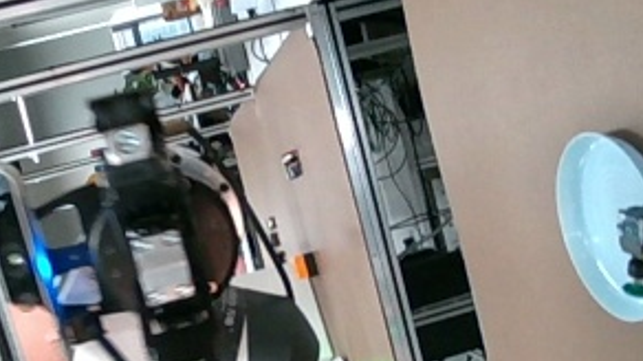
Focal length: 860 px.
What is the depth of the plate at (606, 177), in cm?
81.1
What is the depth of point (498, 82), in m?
1.019
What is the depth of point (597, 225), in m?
0.842
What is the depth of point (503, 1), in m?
0.958
